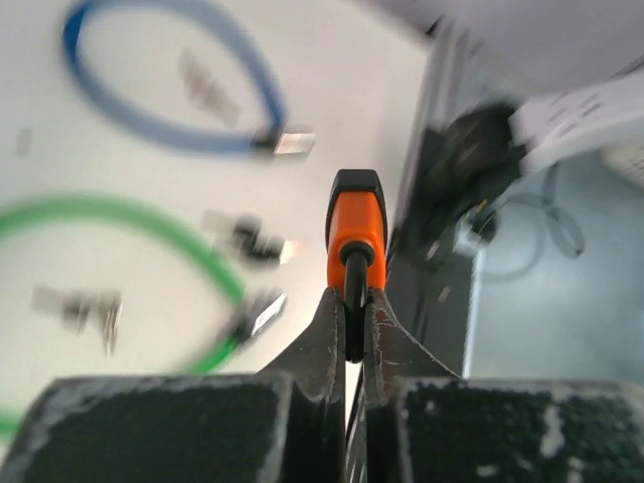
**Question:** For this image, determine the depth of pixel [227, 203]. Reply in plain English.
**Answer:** The range from the camera to pixel [227, 203] is 17.2 inches.

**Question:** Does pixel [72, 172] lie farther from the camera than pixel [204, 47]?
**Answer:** No

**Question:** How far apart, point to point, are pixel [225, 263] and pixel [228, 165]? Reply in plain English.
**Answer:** In the real scene, pixel [225, 263] and pixel [228, 165] are separated by 4.1 inches, point to point.

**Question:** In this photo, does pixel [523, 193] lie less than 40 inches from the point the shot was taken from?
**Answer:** Yes

